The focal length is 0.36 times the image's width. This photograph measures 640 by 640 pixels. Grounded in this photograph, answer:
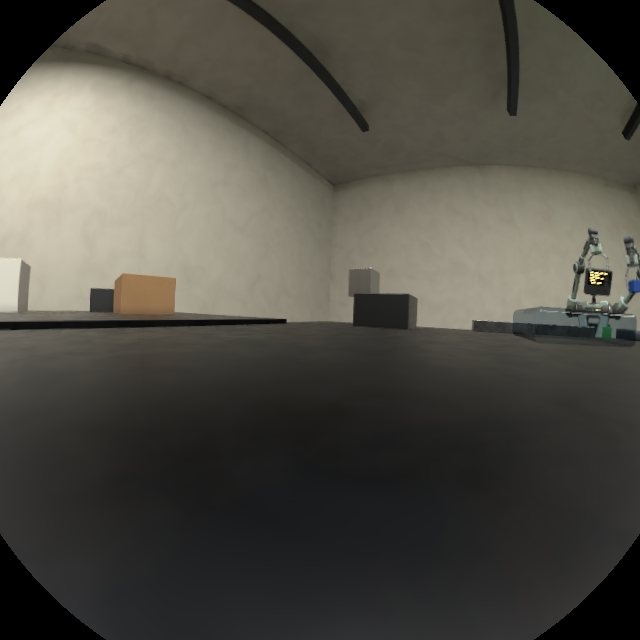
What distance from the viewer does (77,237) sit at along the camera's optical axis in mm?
1302

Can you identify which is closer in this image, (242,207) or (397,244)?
(242,207)

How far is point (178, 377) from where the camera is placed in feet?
0.490

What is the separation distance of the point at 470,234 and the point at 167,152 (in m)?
5.208

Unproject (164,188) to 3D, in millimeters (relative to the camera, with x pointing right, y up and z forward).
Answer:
(-1903, 1610, 2070)

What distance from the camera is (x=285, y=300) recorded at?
4.154m

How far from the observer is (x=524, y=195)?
289.3 centimetres

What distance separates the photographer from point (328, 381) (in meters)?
0.173

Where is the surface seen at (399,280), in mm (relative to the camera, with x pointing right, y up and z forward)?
(1633, 811, 4529)

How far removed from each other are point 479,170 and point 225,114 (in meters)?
5.001

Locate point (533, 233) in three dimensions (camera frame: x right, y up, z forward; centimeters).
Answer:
(412.7, 167.2, 290.3)

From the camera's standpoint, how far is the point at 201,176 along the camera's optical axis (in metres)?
2.467

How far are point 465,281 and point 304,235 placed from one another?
3325 millimetres

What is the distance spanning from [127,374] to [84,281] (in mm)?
2622

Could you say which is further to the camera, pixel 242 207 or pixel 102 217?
pixel 242 207

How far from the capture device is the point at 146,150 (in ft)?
5.609

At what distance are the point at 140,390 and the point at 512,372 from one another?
0.318 meters

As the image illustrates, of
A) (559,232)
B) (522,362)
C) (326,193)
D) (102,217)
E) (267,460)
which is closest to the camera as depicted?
(267,460)

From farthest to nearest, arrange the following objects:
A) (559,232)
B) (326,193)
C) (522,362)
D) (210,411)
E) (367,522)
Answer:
1. (326,193)
2. (559,232)
3. (522,362)
4. (210,411)
5. (367,522)

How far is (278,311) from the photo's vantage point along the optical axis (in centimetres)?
401.5

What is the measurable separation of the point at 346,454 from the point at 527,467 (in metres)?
0.072

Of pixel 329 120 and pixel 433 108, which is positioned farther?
pixel 329 120

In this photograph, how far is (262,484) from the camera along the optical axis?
0.056 meters
